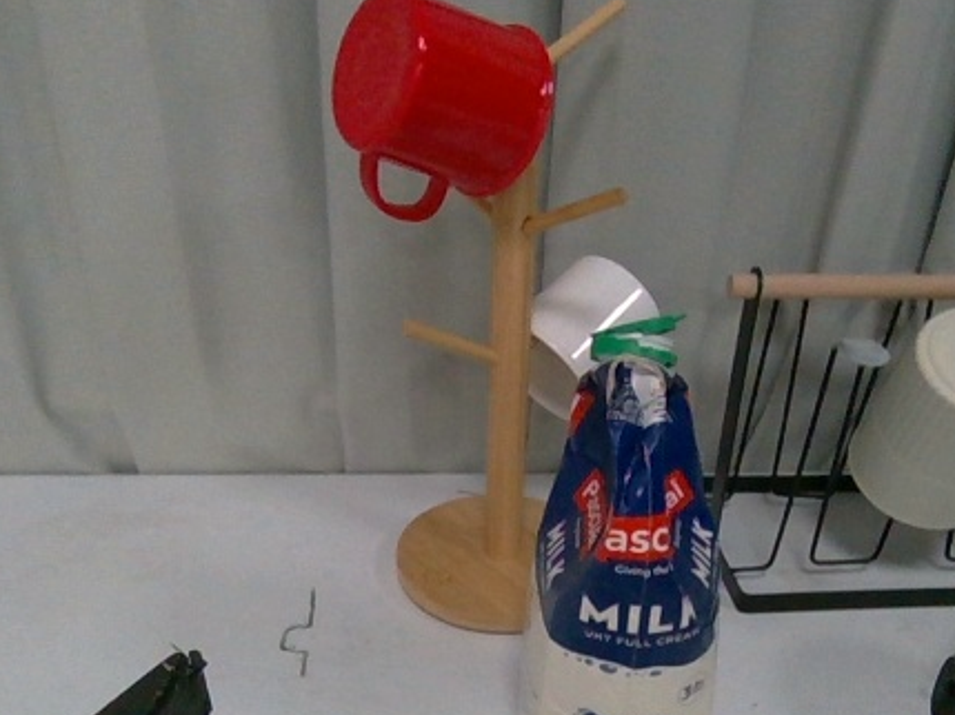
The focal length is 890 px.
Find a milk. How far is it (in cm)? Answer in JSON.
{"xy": [627, 596], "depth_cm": 30.0}
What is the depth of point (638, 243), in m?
0.519
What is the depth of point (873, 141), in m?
0.494
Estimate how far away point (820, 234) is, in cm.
53.3
